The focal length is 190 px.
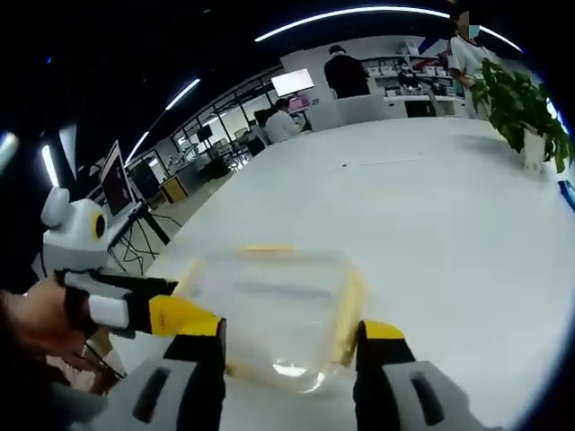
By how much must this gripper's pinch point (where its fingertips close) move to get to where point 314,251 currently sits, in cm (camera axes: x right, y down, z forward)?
(2.4, -2.6, 12.9)

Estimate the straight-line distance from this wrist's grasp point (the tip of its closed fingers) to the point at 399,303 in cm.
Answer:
10.3

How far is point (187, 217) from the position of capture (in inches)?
120.31

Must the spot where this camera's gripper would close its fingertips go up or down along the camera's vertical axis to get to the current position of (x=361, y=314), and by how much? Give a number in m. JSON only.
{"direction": "down", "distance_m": 0.027}

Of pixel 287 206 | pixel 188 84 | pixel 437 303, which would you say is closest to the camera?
pixel 437 303

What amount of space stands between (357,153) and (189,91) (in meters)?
4.713

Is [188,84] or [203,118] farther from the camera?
[203,118]

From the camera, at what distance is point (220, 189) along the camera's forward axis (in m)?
0.705

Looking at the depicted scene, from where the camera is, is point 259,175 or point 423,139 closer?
point 423,139

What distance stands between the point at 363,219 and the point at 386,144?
37.4 centimetres

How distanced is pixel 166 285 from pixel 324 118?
106.2 centimetres

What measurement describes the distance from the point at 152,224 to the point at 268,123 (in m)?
2.049

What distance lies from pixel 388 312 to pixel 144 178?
21.974ft

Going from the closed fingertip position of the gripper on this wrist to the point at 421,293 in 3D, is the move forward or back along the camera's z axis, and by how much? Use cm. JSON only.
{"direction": "forward", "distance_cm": 2.2}

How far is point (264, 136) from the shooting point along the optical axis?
2246mm

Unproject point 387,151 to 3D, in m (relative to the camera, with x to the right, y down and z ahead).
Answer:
(0.271, -0.218, 0.435)

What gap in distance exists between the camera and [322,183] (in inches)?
16.09

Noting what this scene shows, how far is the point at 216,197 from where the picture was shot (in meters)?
0.650

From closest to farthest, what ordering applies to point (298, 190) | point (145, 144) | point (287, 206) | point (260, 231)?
point (260, 231), point (287, 206), point (298, 190), point (145, 144)

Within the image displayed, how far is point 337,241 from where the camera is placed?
25.6 centimetres

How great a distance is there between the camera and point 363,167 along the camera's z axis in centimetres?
40.3

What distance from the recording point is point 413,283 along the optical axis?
0.531 feet

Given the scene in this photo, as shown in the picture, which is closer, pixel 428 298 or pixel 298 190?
pixel 428 298

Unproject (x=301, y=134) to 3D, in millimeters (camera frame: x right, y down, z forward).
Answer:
(159, -1193, 2123)

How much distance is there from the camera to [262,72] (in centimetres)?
395.3

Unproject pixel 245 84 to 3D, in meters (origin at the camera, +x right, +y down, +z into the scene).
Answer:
(-1.270, -4.333, 4.283)

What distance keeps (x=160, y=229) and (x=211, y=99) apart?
580.1cm
